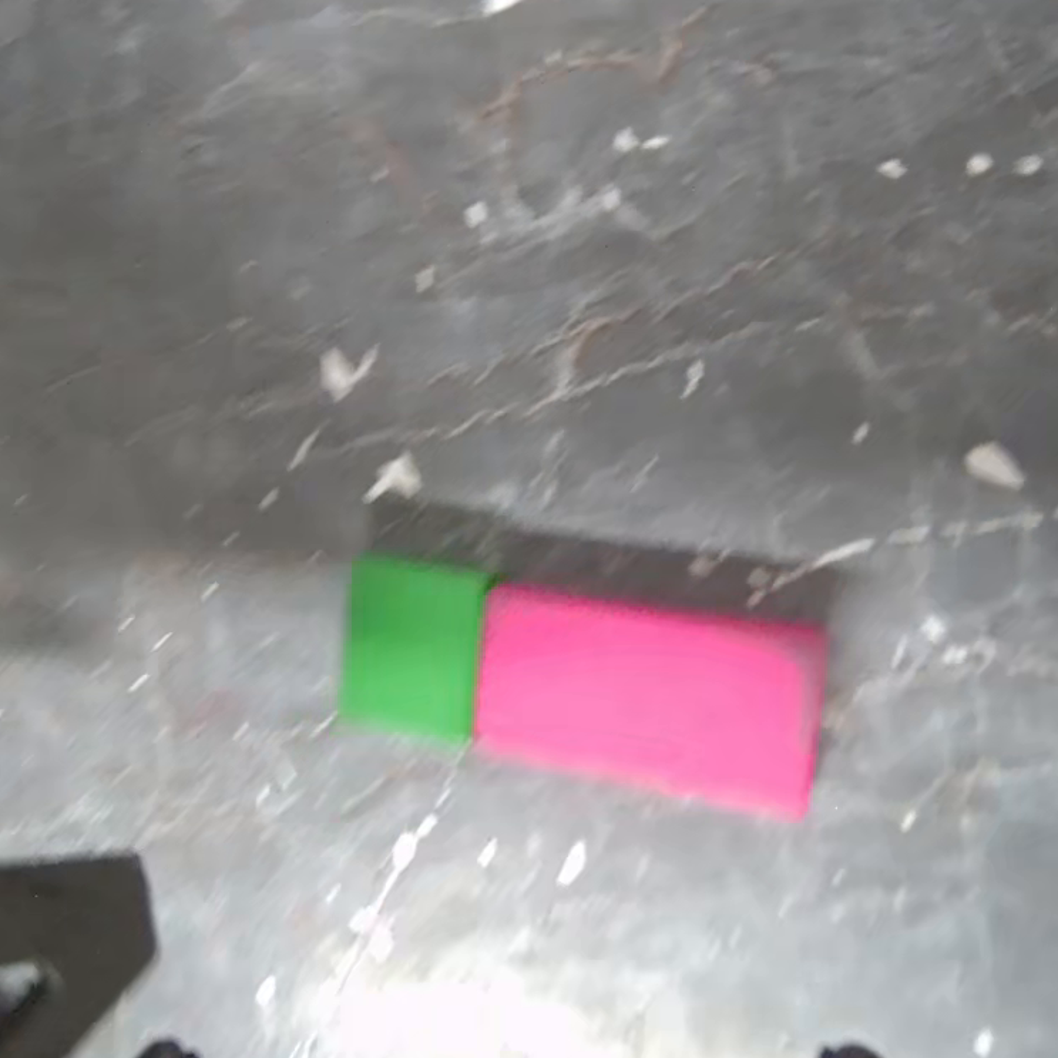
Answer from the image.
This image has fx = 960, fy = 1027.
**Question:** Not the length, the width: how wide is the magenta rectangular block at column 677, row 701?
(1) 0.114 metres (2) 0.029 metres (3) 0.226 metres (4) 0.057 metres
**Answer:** 2

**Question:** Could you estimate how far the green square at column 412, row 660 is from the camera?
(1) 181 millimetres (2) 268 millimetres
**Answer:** 1

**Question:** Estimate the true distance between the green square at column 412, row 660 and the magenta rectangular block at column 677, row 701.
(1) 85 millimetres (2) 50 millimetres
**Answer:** 2

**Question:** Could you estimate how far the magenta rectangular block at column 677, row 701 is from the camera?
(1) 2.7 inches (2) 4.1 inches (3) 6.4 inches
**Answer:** 3

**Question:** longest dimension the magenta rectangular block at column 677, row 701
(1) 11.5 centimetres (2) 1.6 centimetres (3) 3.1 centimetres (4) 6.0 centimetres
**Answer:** 4

